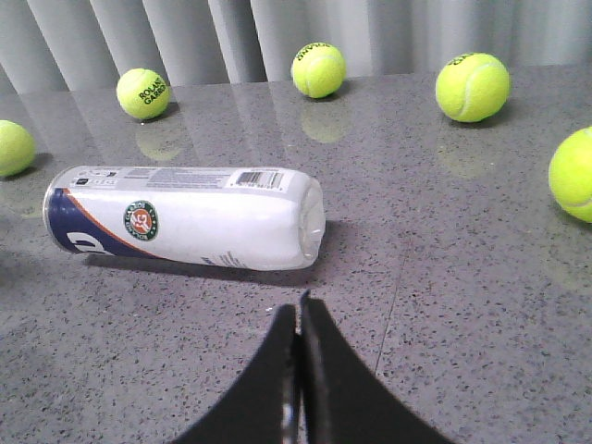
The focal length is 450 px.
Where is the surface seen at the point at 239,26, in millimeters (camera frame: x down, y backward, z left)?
(-273, -676, 80)

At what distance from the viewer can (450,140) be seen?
44.3 cm

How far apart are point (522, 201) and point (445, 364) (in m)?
0.16

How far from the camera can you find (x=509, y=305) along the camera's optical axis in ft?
0.90

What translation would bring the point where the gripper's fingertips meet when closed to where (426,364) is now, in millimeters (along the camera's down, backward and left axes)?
(52, -135, -70)

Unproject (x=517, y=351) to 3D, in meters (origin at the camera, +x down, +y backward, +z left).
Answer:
(0.075, -0.248, -0.121)

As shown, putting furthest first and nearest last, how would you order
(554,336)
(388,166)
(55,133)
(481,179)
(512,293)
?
(55,133) > (388,166) > (481,179) > (512,293) > (554,336)

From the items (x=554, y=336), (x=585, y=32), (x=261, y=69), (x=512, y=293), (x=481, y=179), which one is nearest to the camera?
(x=554, y=336)

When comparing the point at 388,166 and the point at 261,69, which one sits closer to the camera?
the point at 388,166

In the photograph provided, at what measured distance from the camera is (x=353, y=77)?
647 millimetres

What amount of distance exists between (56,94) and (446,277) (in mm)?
795

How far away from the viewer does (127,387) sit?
277mm

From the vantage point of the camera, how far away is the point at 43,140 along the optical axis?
65.3cm

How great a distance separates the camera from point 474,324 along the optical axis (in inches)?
10.49

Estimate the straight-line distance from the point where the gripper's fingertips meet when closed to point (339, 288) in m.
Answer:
0.20

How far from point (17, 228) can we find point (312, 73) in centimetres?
36.3

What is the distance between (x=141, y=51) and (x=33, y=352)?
0.58 m

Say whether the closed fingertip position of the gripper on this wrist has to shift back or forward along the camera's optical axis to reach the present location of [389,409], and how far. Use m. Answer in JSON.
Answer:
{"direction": "back", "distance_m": 0.048}

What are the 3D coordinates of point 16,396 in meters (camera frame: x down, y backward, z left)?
(0.116, -0.287, 0.173)

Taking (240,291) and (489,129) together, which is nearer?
(240,291)

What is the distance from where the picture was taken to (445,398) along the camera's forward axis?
234 mm

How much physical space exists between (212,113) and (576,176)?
1.479ft

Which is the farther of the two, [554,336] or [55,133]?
[55,133]

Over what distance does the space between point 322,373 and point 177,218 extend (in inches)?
9.39

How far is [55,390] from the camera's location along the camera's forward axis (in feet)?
0.93

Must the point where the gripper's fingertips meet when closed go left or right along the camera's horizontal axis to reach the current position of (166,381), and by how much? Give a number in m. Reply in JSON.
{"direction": "left", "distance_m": 0.079}

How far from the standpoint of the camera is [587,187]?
0.941 feet
